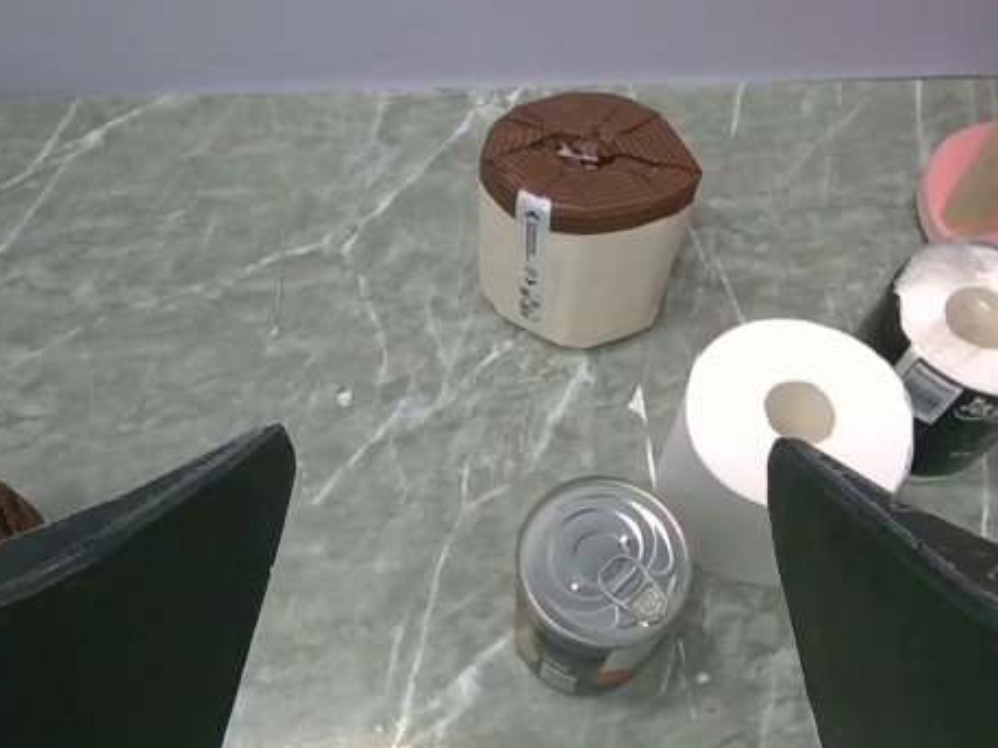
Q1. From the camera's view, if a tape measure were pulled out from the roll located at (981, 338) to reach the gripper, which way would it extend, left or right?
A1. left

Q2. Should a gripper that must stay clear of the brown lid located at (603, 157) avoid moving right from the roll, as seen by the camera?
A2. no

